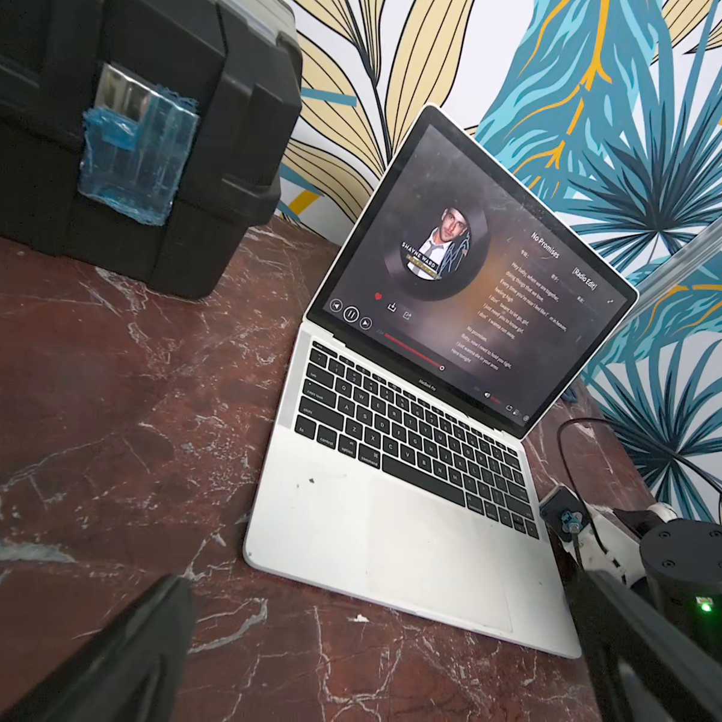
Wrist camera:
Operator: quick check: the pale fleck at pixel (361, 620) left or right of the tool tip
Use a full sentence.
Robot: Relative to the gripper, the pale fleck at pixel (361, 620) is on the left.
Operator: pointing at the black toolbox at pixel (26, 124): required horizontal and vertical move
Use a full sentence.
Robot: You point straight at the black toolbox at pixel (26, 124) after moving 186 millimetres to the left and 95 millimetres up.
Operator: Looking at this photo, what's the depth of the silver laptop at pixel (370, 531)? Use a full sentence.
Robot: The silver laptop at pixel (370, 531) is at a depth of 294 millimetres.
